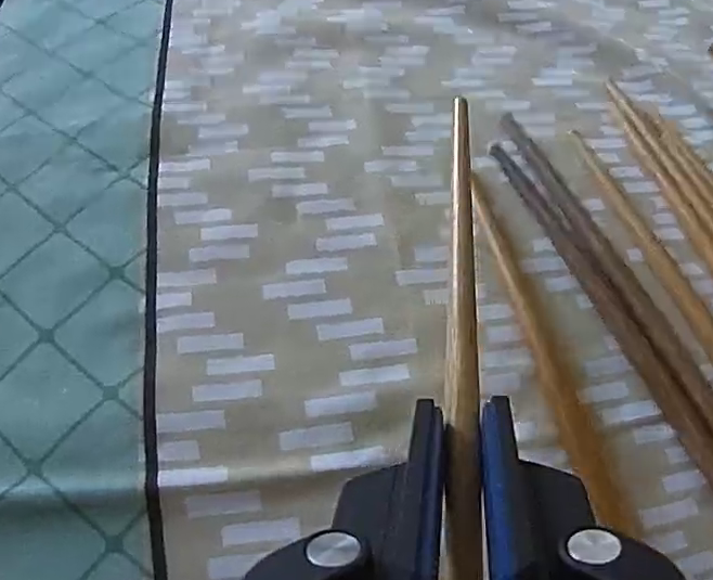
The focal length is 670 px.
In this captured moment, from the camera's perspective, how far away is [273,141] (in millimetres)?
201

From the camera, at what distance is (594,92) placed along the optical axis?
8.89 inches

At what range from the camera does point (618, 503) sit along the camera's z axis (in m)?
0.136

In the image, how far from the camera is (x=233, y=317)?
0.163 metres

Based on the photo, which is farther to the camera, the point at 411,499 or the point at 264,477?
the point at 264,477

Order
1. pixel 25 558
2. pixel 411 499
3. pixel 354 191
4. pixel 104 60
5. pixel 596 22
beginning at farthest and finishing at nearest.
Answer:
pixel 596 22, pixel 104 60, pixel 354 191, pixel 25 558, pixel 411 499

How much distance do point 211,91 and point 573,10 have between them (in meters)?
0.160

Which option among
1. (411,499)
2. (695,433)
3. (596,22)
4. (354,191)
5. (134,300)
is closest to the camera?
(411,499)

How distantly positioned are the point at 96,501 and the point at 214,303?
0.190 ft

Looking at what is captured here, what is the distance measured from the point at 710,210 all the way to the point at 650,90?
2.55 inches

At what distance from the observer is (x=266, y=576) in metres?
0.078

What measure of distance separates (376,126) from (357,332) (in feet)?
0.252

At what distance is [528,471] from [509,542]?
19 mm

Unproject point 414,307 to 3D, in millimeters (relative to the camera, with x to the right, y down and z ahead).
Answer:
(14, 4, 167)

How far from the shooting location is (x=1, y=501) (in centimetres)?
12.9

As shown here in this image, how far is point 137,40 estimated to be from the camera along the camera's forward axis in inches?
9.14

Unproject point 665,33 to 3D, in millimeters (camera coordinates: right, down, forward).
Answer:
(135, -114, 258)

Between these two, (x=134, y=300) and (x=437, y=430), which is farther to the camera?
(x=134, y=300)

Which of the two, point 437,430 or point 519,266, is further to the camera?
point 519,266

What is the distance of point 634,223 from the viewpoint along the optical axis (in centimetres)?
18.5

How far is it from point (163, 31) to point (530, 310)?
17.3 centimetres

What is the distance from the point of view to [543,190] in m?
0.194

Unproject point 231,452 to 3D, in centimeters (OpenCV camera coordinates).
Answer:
(-2.8, 3.5, 14.1)
